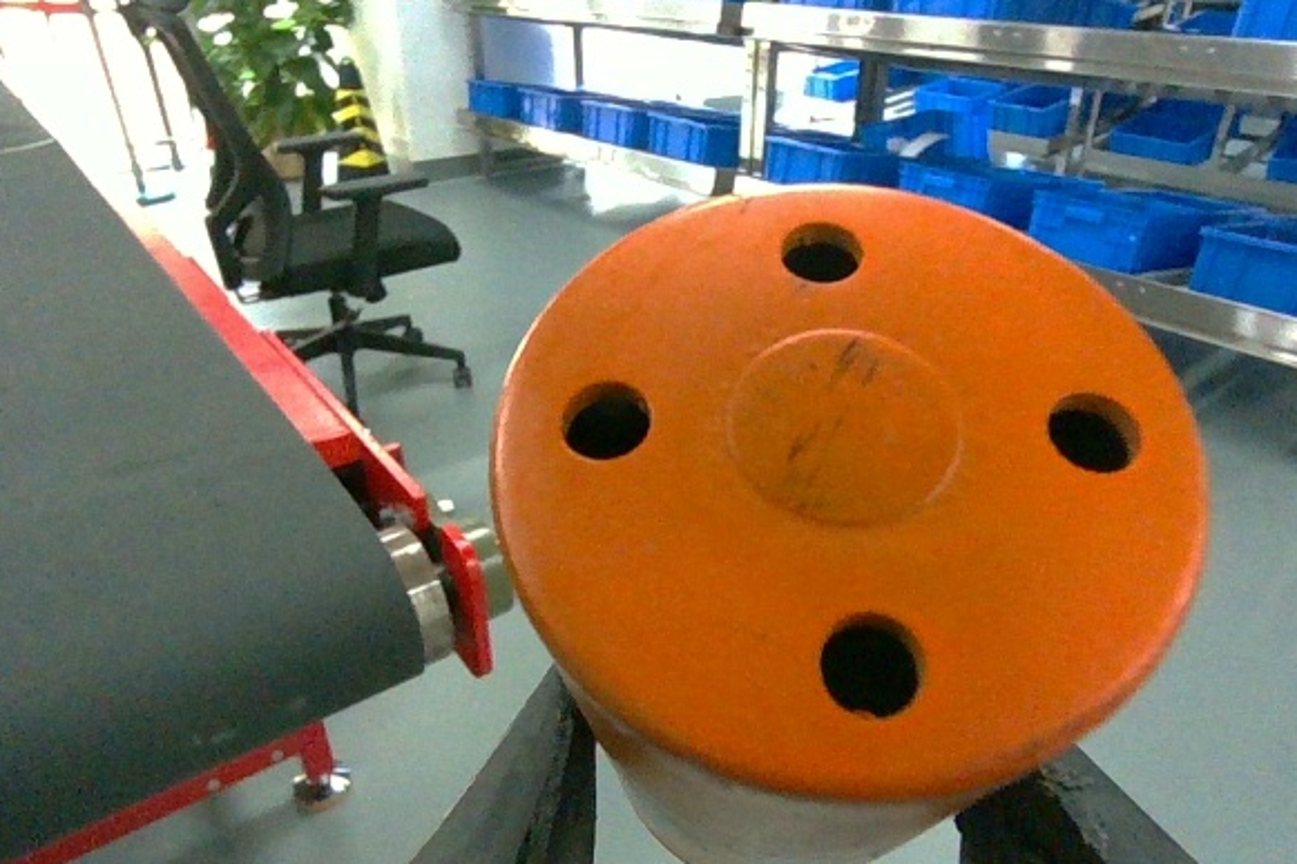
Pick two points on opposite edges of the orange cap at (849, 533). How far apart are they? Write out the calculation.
Real span ≈ 4.5 cm
Edge pixels: (849, 188), (849, 800)
Span in pixels = 800 - 188 = 612 px
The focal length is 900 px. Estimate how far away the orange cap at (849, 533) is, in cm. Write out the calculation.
Depth = focal length * real span / span in pixels = 900 * 4.5 / 612 = 6.6 cm
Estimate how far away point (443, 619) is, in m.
0.50
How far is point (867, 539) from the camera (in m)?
0.06
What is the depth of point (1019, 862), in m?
0.08
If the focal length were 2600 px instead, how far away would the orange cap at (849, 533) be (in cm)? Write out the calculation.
Depth = focal length * real span / span in pixels = 2600 * 4.5 / 612 = 19.1 cm
